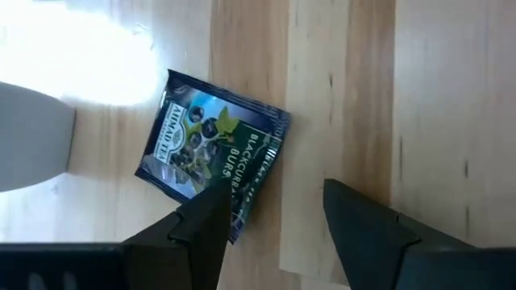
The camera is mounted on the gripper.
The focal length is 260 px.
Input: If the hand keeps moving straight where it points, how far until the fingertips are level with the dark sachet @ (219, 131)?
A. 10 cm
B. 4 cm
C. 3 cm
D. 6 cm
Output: C. 3 cm
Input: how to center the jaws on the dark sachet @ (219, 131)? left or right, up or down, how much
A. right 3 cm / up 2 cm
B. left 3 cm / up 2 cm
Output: B. left 3 cm / up 2 cm
